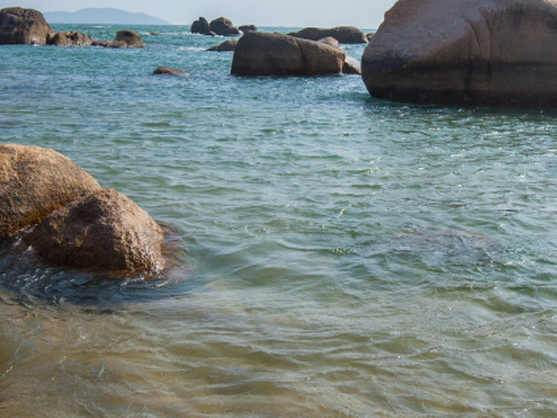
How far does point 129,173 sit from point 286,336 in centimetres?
426

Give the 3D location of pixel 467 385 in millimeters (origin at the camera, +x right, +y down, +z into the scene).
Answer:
(821, 766, 3179)

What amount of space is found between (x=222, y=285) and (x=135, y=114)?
8.54 m

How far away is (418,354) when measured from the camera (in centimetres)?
349

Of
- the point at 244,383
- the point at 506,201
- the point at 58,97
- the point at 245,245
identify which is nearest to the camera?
the point at 244,383

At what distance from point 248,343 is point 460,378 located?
1.04 meters

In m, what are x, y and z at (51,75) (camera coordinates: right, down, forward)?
(-6.32, -3.75, 20.55)

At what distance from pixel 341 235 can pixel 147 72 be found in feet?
58.9

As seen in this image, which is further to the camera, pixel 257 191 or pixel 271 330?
pixel 257 191

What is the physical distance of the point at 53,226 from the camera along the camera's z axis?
4.91 meters

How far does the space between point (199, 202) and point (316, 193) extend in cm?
110

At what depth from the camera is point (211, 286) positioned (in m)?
4.47

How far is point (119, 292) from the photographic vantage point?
14.2 ft

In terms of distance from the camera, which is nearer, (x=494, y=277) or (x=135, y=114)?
(x=494, y=277)

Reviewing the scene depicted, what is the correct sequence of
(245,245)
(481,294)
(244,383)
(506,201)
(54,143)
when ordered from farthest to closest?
(54,143) → (506,201) → (245,245) → (481,294) → (244,383)

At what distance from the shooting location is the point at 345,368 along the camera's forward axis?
132 inches

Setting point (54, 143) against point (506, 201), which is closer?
point (506, 201)

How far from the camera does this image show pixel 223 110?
13.4 meters

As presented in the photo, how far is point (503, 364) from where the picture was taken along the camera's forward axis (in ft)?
11.1

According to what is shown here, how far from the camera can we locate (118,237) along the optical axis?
185 inches

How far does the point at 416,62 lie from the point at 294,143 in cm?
543

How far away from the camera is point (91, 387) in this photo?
3219 mm

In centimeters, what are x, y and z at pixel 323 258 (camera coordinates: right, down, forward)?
(30, 33, 493)
